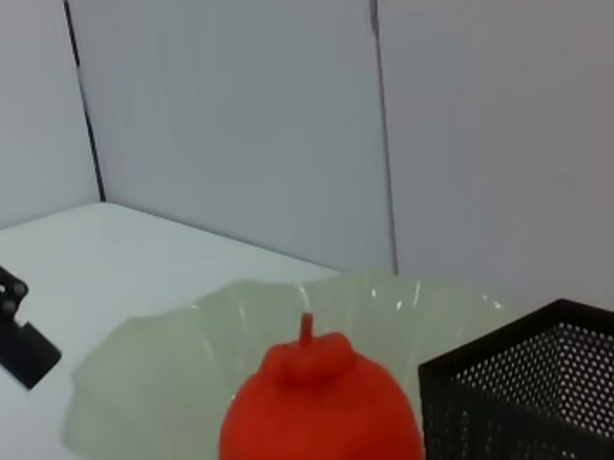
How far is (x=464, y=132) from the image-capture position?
60.2cm

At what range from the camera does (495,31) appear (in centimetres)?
56.5

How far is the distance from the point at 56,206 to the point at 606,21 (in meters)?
0.59

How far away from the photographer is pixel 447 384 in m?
0.32

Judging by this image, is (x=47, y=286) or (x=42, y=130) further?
(x=42, y=130)

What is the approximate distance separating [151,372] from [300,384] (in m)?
0.11

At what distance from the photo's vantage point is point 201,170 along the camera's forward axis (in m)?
0.83

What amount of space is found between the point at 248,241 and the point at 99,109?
223mm

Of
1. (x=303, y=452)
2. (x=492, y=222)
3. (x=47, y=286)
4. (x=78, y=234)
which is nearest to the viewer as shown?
(x=303, y=452)

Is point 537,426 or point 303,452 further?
point 303,452

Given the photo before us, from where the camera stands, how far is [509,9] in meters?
0.55

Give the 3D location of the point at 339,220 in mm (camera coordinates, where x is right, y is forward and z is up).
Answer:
(22, 715, 6)

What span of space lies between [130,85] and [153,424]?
1.465 ft

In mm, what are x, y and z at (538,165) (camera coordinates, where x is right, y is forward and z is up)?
(122, 568, 34)

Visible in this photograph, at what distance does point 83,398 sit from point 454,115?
0.27 m

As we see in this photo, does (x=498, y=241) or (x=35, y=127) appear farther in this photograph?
(x=35, y=127)

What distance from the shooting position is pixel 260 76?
736 millimetres

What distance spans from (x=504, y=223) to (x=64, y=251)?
397 millimetres

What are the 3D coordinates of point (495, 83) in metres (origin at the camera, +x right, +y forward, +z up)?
(0.100, 0.575, 0.078)

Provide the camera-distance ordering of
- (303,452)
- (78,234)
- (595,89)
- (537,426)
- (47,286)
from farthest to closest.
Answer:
(78,234), (47,286), (595,89), (303,452), (537,426)

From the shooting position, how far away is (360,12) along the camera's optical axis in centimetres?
63.9

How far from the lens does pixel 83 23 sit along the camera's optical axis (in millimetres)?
914

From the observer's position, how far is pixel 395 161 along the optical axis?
2.145 feet
